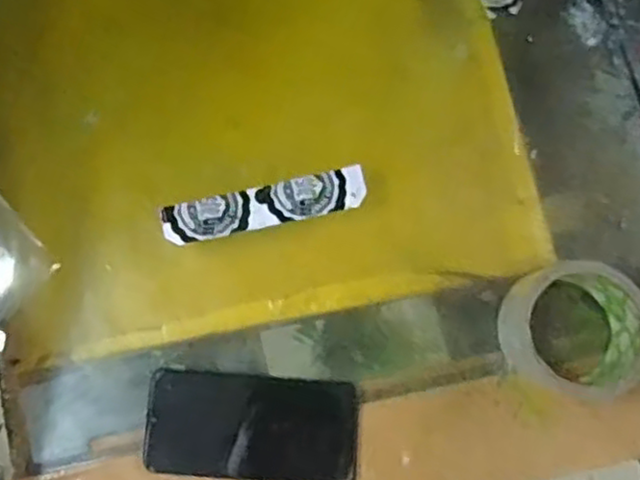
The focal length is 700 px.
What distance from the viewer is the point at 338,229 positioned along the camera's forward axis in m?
0.564

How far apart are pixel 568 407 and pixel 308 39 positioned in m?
0.349

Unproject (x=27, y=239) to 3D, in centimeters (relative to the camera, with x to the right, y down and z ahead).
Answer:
(-22.6, -0.1, 52.2)

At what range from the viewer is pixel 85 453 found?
1.669 feet

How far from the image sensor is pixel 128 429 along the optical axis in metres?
0.512

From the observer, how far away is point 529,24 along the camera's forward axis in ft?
1.886

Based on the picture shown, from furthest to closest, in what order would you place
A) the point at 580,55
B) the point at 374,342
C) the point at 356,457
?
the point at 374,342 > the point at 580,55 > the point at 356,457

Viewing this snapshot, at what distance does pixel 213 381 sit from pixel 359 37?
0.300 meters

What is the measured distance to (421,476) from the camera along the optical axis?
516mm

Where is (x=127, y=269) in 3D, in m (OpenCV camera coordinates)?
(-0.152, 0.024, 0.541)

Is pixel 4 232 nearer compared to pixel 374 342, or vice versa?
pixel 4 232

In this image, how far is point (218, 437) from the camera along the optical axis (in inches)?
20.18

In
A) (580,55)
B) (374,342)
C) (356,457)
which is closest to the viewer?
(356,457)

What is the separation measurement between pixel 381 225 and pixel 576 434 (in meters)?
0.208

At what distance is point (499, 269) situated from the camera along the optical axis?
57.0 cm

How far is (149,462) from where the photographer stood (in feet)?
1.644

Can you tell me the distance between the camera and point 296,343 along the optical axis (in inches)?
33.42

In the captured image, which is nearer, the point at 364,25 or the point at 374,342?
the point at 364,25

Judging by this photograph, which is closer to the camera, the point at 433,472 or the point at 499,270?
the point at 433,472

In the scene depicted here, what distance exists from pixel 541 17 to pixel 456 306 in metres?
0.386

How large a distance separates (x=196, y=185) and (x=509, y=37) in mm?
284

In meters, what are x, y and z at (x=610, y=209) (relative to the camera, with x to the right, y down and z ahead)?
(0.226, -0.025, 0.563)

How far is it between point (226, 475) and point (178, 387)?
0.072 metres
